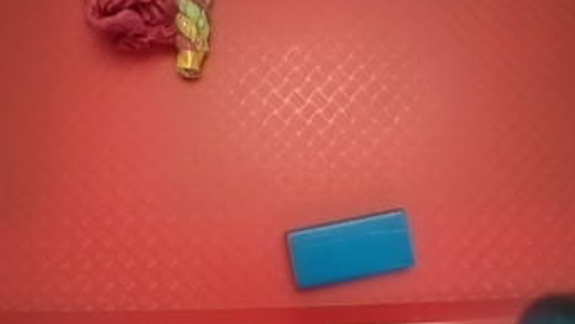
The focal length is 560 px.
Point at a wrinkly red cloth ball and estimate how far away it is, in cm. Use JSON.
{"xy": [132, 7], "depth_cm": 28.3}
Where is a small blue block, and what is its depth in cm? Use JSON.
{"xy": [351, 248], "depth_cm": 28.3}
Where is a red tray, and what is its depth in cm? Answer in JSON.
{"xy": [474, 107], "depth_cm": 29.9}
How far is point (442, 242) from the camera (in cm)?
29.2
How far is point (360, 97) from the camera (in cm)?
29.7
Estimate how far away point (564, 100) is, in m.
0.302
